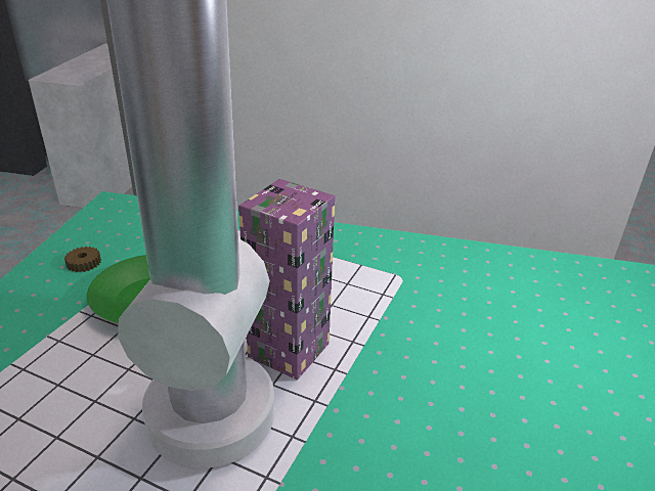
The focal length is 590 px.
What is the range offset of the point at (653,331) behind the box @ (294,272)? Roughly is fine.
The additional distance from the camera to the point at (653,331), beyond the box @ (294,272), is 170 mm.
Depth ordering question: the gear @ (82,259) in front of the point at (159,164) relative to the camera? (yes/no)
no
please estimate depth for the point at (96,65)
Roughly is fine.
Measured from the camera, the point at (96,65) is 2536 mm away.
Tell me the distance from the viewpoint to the point at (612,219). Roughly is fine.
The distance from the camera to the point at (612,219) is 1136 mm.
Depth to the point at (358,277), please. Roughly is fine.
Seen from the camera, the point at (358,277) lies at a depth of 828 mm.
What's the distance from my viewpoint to the point at (64,279)? Roughly is fine.
The camera is separated from the point at (64,279) by 806 mm.
how far between the box @ (294,272) and the gear @ (82,259)
Roughly is fine.
A straight line from the box @ (294,272) to the gear @ (82,259) would be 396 mm long.
Say the depth of the point at (339,321). Roughly is fine.
From where the picture was taken, the point at (339,321) is about 747 mm away.
